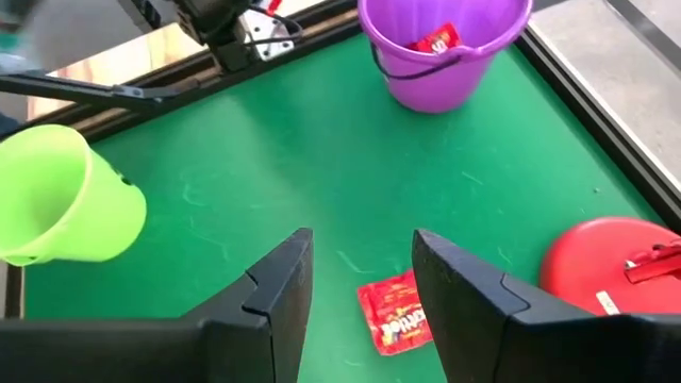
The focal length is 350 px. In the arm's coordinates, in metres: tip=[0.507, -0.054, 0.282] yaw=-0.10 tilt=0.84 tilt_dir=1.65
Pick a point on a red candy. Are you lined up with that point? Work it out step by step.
Red candy: pixel (396, 313)
Going straight down, the gripper lands at: (401, 327)
Gap right in the picture: about -0.003 m
Gap up in the picture: about 0.014 m
Picture right, in the arm's axes = (cos(yaw), sin(yaw)) = (cos(-0.10), sin(-0.10)) = (0.995, -0.100)
Picture up, in the arm's axes = (-sin(yaw), cos(yaw)) = (0.100, 0.995)
Move = gap right * picture right + gap up * picture up = -0.003 * (0.995, -0.100) + 0.014 * (0.100, 0.995) = (-0.002, 0.014) m
New position = tip + move = (0.507, -0.054) + (-0.002, 0.014) = (0.505, -0.040) m
Length of the move = sqrt((-0.002)^2 + 0.014^2) = 0.014 m
Lined up (within 0.02 m)? 0.014 < 0.02, so yes
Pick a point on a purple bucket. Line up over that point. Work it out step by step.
Purple bucket: pixel (434, 89)
Going straight down, the gripper lands at: (401, 327)
Gap right in the picture: about 0.056 m
Gap up in the picture: about 0.233 m
Picture right, in the arm's axes = (cos(yaw), sin(yaw)) = (cos(-0.10), sin(-0.10)) = (0.995, -0.100)
Picture up, in the arm's axes = (-sin(yaw), cos(yaw)) = (0.100, 0.995)
Move = gap right * picture right + gap up * picture up = 0.056 * (0.995, -0.100) + 0.233 * (0.100, 0.995) = (0.079, 0.226) m
New position = tip + move = (0.507, -0.054) + (0.079, 0.226) = (0.586, 0.172) m
Length of the move = sqrt(0.079^2 + 0.226^2) = 0.239 m
Lined up before moving (within 0.02 m)? 0.239 >= 0.02, so no
